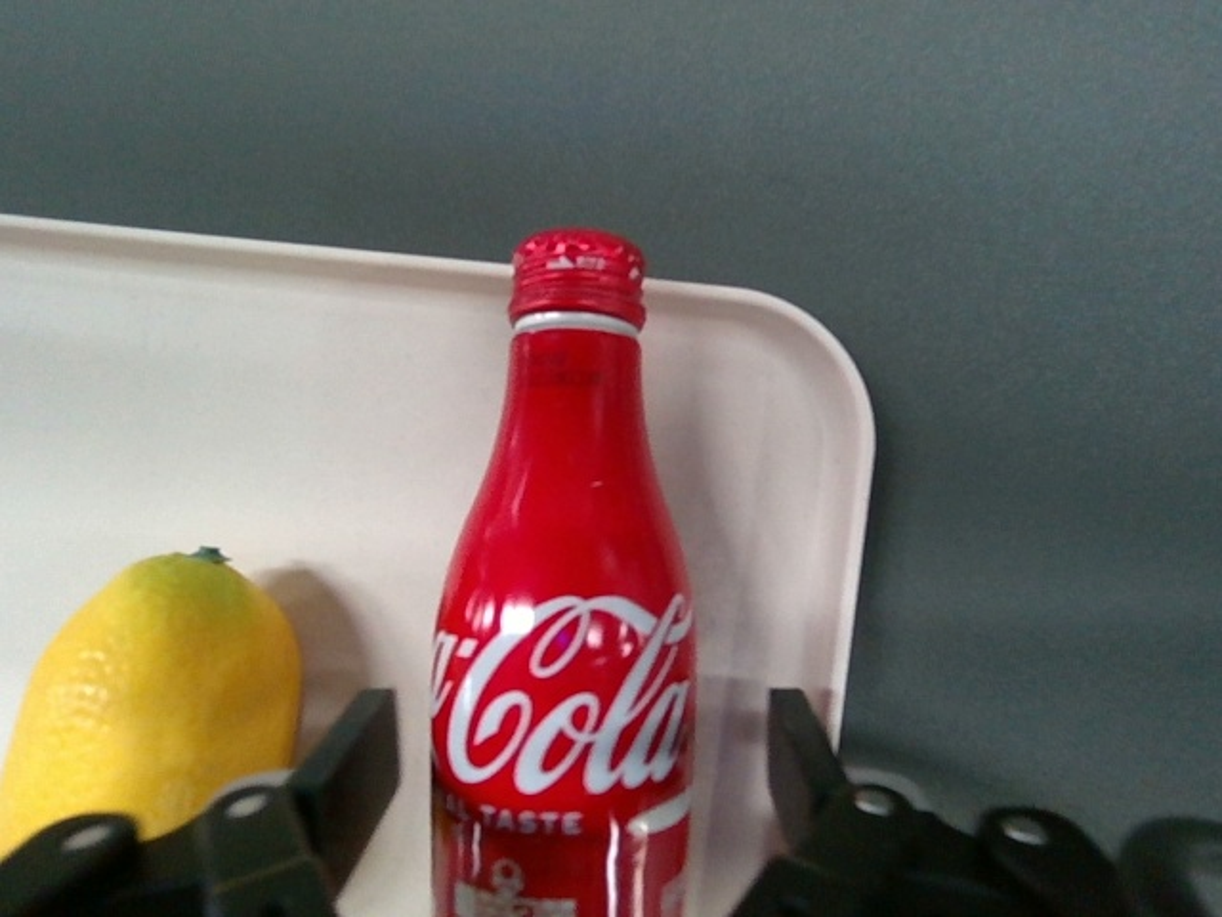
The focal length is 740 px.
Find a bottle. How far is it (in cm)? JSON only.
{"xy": [566, 635], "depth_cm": 12.5}
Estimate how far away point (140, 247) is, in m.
0.203
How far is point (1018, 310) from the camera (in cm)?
18.0
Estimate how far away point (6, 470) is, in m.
0.203
